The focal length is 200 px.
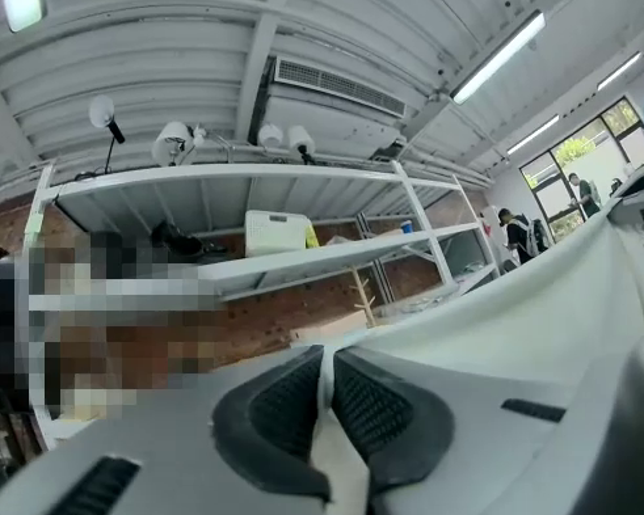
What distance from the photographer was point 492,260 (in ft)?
5.075

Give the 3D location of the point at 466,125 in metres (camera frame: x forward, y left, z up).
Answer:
(2.146, -2.096, 1.910)

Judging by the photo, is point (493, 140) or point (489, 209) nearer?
point (493, 140)

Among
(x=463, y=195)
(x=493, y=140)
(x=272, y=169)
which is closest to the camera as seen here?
(x=272, y=169)

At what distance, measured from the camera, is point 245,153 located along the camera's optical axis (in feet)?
4.655

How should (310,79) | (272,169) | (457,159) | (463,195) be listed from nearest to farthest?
1. (272,169)
2. (310,79)
3. (463,195)
4. (457,159)

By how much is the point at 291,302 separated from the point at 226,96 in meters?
1.636

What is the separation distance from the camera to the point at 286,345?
120.5cm

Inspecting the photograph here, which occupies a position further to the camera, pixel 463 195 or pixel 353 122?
pixel 463 195

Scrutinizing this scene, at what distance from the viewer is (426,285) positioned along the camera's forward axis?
6.413ft

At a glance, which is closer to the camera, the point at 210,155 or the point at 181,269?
the point at 181,269

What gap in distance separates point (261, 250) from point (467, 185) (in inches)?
186.60

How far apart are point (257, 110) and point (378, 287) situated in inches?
67.88

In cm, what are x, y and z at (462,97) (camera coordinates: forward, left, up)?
(123.2, -125.3, 141.9)

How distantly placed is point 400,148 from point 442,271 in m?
1.579

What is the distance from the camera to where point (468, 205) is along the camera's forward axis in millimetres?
1649

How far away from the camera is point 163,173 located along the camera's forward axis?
590 millimetres

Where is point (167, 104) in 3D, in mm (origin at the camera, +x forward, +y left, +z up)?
(1014, 1162, 1139)

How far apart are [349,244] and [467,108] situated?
273.3 cm

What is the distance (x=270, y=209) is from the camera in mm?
1148

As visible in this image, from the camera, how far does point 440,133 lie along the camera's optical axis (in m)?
2.259

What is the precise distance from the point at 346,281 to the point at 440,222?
185.7 centimetres

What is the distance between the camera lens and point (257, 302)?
121.8cm
